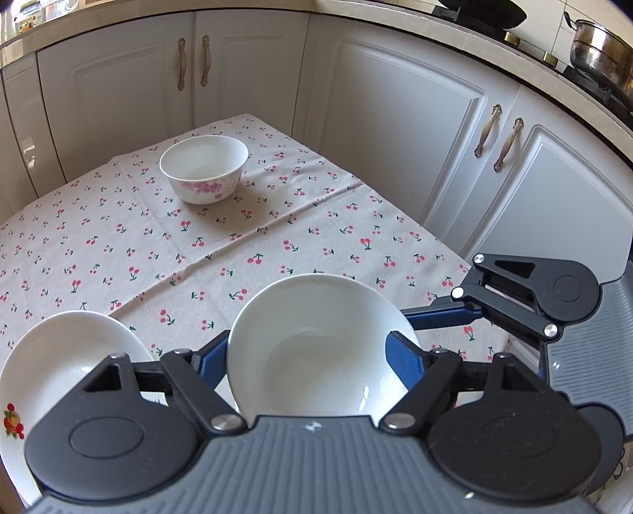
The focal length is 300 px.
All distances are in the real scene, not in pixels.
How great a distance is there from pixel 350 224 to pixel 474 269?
20.2cm

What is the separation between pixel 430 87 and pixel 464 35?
0.180 meters

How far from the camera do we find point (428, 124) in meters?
0.631

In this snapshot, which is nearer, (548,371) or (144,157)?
(548,371)

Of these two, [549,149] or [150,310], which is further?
[549,149]

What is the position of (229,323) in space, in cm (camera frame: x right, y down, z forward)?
(-7.4, 5.1, 24.9)

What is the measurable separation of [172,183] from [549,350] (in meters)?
0.358

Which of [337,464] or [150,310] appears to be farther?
[150,310]

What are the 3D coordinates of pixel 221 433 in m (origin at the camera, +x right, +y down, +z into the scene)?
(-0.020, 0.036, 0.054)

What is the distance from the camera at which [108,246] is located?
0.280 meters

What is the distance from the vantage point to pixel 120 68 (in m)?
0.432

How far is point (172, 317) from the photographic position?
24.3cm

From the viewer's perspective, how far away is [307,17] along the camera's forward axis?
2.145 feet

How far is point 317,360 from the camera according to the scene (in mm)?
162

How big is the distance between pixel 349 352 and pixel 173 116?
0.738 metres

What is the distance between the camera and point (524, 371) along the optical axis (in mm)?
75

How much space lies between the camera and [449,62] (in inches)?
19.51
